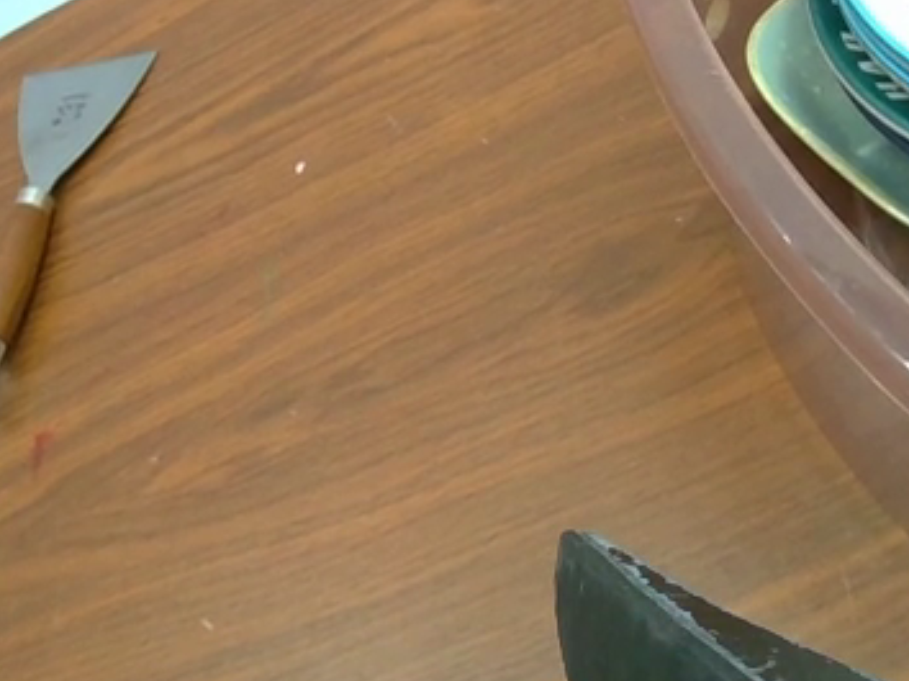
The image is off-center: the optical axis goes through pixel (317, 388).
- Find the displacement vector from the gripper fingertips to the wooden handle, in cm, with components along the camera axes, x forward, y left, z up.
= (33.7, 14.0, 7.8)
